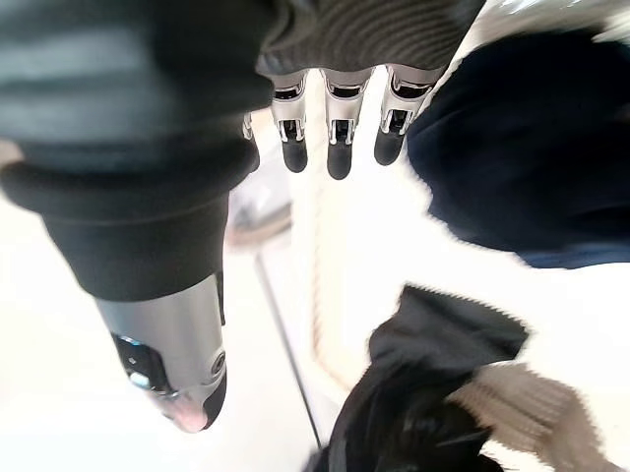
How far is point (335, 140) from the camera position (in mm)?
173

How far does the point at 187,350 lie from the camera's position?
0.264 feet

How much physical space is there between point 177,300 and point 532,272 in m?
0.260

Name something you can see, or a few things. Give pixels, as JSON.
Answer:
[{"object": "navy cloth", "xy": [522, 147]}]

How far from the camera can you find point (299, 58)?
0.255 ft

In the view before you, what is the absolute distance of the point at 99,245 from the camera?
2.30 inches

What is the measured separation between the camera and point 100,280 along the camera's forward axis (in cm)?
6.4

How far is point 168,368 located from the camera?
8.2 centimetres

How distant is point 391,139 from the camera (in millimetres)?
156

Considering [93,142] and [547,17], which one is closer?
[93,142]

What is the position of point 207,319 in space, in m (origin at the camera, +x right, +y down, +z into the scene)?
(-0.024, 0.017, 0.079)

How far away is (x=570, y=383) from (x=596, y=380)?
0.018 m

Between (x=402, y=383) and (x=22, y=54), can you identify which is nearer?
(x=22, y=54)

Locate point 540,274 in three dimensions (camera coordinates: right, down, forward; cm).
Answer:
(17.8, 1.8, 23.1)

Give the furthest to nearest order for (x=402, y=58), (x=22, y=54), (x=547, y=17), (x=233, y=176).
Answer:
(x=547, y=17)
(x=402, y=58)
(x=233, y=176)
(x=22, y=54)

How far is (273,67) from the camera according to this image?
83mm

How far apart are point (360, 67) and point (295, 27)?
3.1 centimetres

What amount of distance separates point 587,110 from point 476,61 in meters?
0.060
